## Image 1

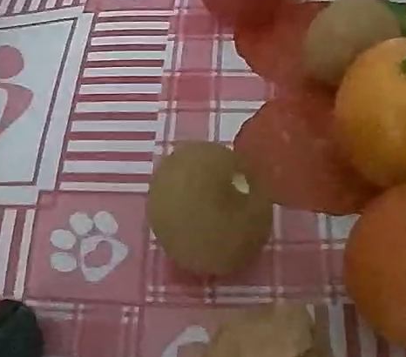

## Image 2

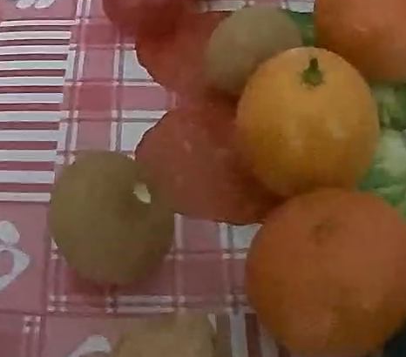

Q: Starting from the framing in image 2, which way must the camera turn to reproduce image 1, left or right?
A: Left.
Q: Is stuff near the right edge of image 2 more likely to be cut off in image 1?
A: Yes.
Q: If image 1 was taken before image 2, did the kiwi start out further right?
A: Yes.
